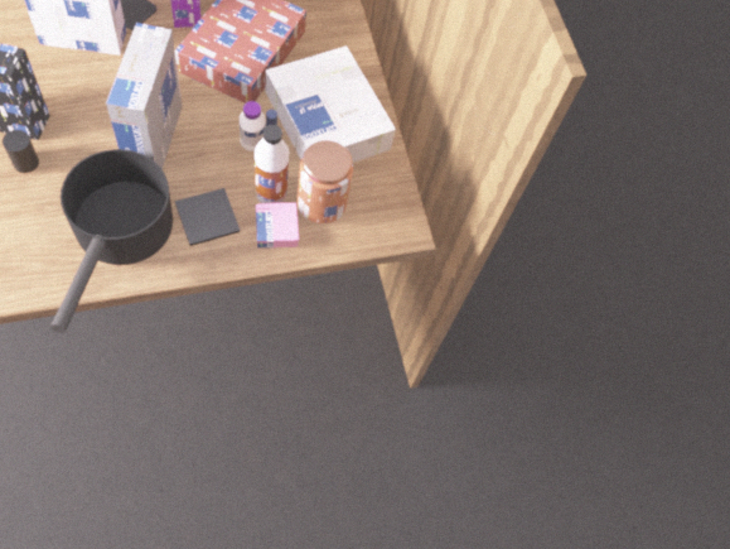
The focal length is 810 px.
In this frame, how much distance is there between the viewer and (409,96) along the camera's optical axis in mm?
1739

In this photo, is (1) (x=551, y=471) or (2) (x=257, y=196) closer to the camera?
(2) (x=257, y=196)

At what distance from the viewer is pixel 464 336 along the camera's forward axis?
2.229m

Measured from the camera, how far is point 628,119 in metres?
2.642

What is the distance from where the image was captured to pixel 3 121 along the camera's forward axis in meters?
1.392

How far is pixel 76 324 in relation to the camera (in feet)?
6.936

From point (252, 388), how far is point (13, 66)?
3.491 feet

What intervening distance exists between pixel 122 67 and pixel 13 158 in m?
0.263

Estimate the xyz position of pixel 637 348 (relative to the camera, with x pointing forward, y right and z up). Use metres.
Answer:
(2.274, 0.765, -0.209)

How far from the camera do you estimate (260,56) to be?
1493 mm

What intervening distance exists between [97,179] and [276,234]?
320 millimetres

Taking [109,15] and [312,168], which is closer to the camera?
[312,168]

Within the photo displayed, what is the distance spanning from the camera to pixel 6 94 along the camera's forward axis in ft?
4.318

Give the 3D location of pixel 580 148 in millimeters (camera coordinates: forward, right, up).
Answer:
(2566, 685, 401)

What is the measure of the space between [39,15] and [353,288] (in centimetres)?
110.1

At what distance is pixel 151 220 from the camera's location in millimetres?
1377

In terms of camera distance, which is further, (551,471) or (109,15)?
(551,471)
